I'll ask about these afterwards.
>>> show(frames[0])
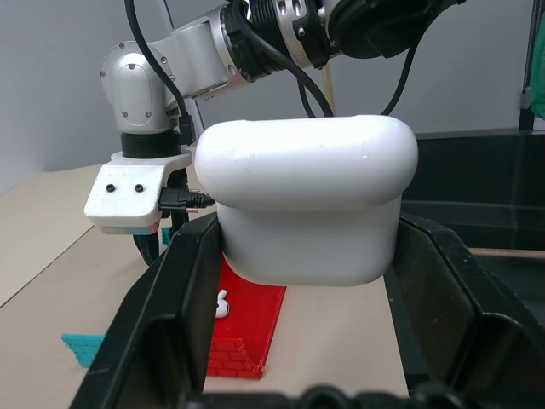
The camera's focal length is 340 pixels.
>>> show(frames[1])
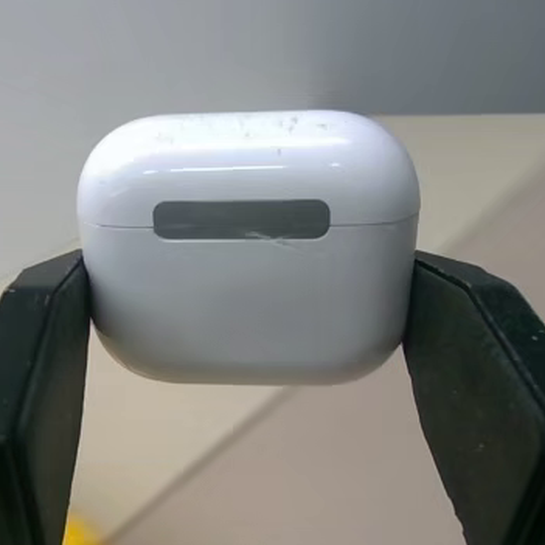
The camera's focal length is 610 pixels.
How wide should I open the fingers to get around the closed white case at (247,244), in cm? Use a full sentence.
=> Measured across, the closed white case at (247,244) comes to 4.8 centimeters.
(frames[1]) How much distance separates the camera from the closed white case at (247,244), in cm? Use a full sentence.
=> The distance from the camera to the closed white case at (247,244) is 8.5 centimeters.
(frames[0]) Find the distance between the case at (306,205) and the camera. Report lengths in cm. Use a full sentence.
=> Seen from the camera, the case at (306,205) lies at a depth of 7.8 centimeters.
